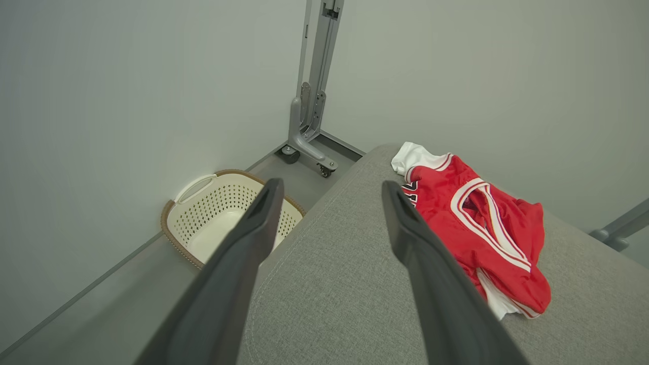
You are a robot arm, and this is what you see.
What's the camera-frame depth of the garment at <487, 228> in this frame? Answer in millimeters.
328 millimeters
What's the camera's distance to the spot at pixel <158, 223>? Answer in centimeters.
53.2 centimeters
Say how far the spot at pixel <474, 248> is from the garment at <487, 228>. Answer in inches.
2.3 inches
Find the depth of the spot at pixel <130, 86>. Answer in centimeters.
35.7 centimeters
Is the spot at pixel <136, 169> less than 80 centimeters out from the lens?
yes
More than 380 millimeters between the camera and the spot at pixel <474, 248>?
no
